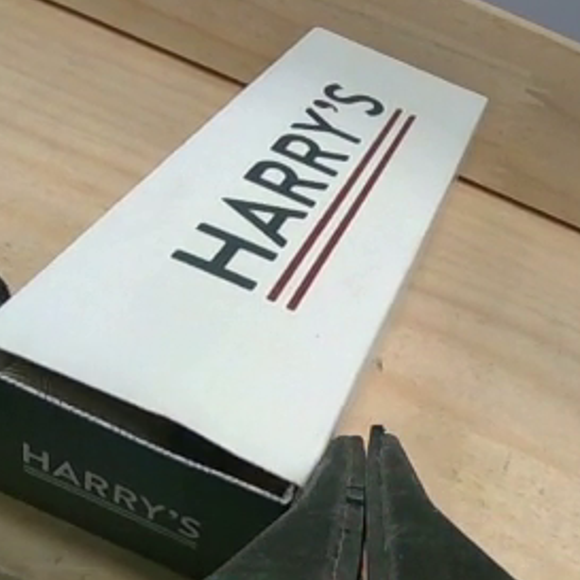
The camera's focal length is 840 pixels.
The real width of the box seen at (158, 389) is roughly 2.2 inches.
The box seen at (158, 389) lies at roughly 5.0 inches from the camera.
